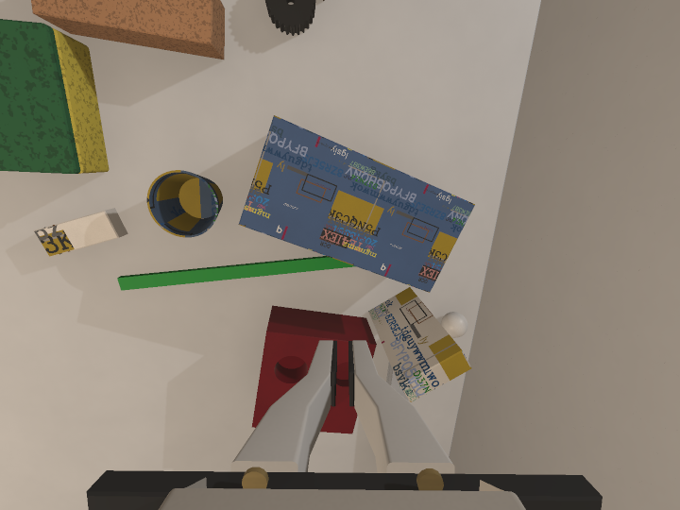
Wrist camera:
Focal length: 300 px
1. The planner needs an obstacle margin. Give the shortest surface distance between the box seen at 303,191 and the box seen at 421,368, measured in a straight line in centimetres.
2.6
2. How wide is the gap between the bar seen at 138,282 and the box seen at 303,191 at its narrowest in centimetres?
0.6
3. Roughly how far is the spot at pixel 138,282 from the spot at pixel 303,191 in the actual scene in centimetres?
18.7
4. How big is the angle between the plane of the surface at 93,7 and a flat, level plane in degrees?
0
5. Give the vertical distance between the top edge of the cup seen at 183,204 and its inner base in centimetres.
3.9
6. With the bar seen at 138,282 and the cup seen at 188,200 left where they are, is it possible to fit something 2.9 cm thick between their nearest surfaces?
Yes
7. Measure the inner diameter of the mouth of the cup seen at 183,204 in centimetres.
4.7
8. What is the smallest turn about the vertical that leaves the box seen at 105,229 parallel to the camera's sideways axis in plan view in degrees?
15
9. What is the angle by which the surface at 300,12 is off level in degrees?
0
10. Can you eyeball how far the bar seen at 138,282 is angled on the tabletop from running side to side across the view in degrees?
4
